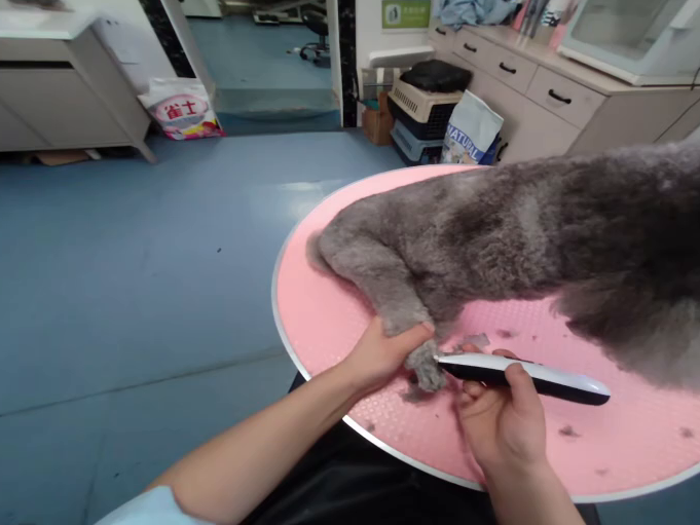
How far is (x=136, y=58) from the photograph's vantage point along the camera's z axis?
179.9 cm

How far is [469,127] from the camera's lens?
1.430 metres

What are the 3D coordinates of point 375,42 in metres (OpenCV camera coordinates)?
(0.146, -1.703, 1.747)

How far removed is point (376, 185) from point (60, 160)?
2.266 m

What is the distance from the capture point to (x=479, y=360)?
0.980 feet

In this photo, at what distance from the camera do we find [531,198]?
235mm

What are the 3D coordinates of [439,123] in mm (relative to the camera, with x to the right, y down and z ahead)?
(490, -1021, 1647)

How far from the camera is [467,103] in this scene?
1.397 meters

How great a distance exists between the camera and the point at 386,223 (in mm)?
351

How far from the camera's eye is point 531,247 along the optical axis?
235 millimetres

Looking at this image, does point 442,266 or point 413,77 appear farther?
point 413,77

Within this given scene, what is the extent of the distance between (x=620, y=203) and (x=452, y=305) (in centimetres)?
20.2

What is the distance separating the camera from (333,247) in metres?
0.416

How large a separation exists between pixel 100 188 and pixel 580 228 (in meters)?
2.436

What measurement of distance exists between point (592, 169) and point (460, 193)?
11.5cm

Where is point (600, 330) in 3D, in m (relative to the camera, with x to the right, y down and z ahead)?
(0.175, 0.064, 0.205)

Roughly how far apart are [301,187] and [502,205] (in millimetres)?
1924

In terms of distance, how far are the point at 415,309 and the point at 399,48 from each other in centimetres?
232.3

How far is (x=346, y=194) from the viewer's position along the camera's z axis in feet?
1.928

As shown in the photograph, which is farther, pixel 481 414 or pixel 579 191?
pixel 481 414

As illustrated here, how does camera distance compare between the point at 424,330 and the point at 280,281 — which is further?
the point at 280,281

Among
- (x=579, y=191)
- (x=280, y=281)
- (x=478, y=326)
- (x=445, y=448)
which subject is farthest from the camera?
(x=280, y=281)

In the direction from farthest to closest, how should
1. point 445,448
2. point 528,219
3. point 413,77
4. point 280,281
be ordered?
point 413,77, point 280,281, point 445,448, point 528,219
